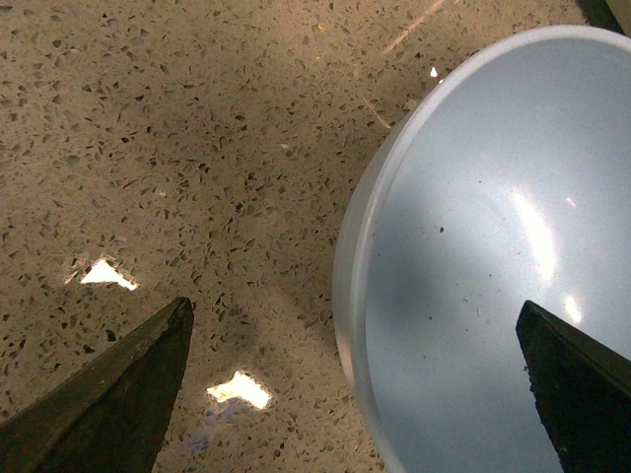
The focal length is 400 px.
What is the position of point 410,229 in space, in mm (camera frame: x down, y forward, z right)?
(-5, 137, 33)

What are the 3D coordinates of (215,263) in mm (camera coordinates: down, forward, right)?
(7, 119, -30)

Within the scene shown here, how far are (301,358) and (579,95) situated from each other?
0.371 feet

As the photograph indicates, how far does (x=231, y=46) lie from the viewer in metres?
0.12

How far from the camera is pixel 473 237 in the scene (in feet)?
0.48

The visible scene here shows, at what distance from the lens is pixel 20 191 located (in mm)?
102

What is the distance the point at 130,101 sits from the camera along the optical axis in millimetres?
111

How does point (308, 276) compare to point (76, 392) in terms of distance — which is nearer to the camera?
point (76, 392)

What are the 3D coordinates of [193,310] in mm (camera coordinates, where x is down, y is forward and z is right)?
(21, 118, -36)

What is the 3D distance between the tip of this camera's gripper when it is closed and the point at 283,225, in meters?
0.04

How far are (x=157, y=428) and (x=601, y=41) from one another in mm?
133

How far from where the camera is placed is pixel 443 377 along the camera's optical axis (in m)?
0.14

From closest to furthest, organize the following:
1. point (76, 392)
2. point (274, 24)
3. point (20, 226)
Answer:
point (76, 392) → point (20, 226) → point (274, 24)

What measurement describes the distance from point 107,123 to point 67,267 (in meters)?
0.04

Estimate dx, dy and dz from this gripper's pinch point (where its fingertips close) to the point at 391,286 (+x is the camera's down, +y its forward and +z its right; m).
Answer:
(-0.003, 0.034, 0.016)

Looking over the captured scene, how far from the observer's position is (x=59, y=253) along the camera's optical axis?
0.10 m

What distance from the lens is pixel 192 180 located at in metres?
0.12

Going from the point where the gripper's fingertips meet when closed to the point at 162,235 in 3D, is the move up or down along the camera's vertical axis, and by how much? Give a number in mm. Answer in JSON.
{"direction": "up", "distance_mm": 20}

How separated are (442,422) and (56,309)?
120mm

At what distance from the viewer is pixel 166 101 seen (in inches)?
4.50

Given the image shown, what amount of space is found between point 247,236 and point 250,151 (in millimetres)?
26

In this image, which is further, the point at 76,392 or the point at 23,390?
the point at 23,390

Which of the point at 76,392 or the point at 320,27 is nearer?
the point at 76,392

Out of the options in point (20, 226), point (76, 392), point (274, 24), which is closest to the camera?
point (76, 392)

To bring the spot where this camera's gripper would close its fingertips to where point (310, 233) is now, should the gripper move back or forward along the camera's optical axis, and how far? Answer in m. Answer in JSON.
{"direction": "forward", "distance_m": 0.027}

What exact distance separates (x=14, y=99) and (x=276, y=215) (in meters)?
0.08

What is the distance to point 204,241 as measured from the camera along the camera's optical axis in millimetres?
118
